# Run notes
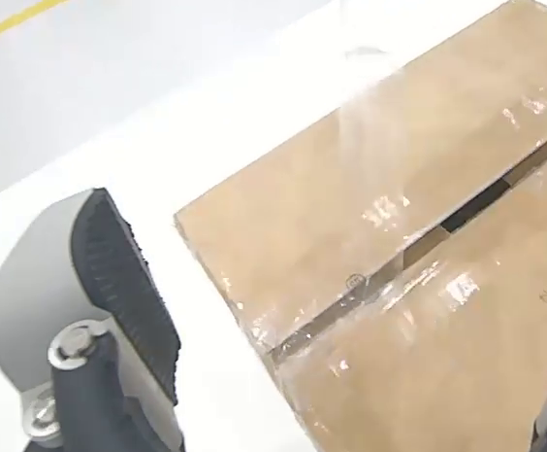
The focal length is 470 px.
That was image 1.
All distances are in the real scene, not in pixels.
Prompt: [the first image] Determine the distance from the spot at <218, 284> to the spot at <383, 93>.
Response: 16.6 centimeters

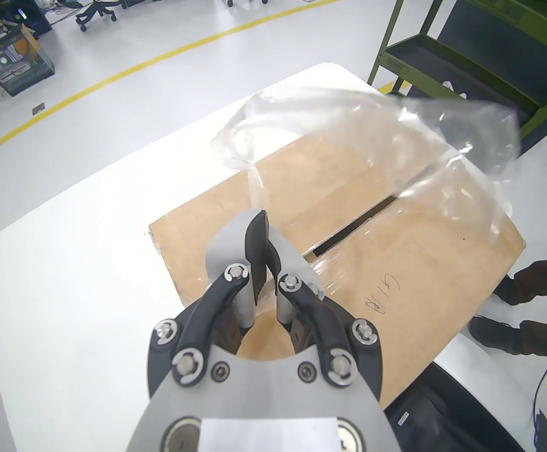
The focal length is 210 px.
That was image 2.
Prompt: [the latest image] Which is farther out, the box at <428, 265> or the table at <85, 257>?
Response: the table

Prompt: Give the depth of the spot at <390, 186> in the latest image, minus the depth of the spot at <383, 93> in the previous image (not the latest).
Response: -10.6 centimeters

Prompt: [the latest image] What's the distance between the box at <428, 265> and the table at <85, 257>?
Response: 50.7 centimeters

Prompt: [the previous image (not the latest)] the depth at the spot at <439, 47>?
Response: 31.8 centimeters

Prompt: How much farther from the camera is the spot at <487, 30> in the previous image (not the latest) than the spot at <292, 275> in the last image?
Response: 22.1 centimeters

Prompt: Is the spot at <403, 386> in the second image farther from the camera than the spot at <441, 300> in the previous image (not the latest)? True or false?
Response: false

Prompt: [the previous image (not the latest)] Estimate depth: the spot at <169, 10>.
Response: 185.8 centimeters

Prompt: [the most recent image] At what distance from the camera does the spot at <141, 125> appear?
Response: 136.0 centimeters

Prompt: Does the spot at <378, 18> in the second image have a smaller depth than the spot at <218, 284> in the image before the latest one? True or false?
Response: false

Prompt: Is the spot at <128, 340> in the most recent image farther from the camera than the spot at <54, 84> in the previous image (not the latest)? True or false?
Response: false

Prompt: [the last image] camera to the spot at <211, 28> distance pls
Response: 187.5 centimeters

